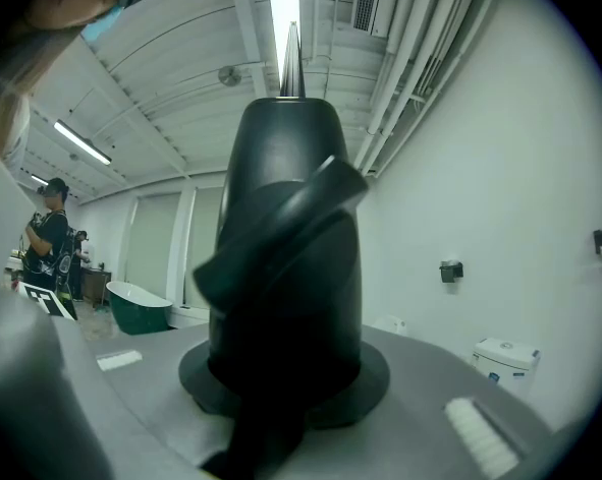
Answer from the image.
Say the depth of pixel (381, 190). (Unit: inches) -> 79.8 in.
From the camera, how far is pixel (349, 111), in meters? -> 1.418 m.
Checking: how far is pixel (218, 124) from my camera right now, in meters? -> 1.488 m.
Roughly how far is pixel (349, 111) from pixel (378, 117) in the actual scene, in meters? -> 0.440 m.
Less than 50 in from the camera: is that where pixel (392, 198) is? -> No.
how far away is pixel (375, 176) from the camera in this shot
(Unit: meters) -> 2.126 m.
